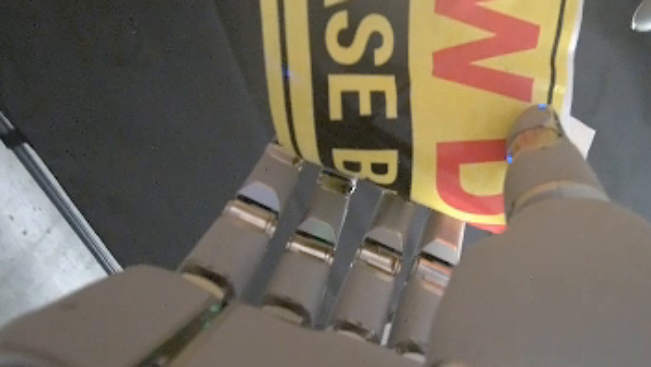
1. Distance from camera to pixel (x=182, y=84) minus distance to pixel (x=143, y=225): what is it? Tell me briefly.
Around -13.6 cm, I think.
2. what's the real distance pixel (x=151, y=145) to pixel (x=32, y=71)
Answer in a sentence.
I get 17.5 cm.
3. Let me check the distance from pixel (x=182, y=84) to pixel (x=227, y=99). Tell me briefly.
Around 6.6 cm.
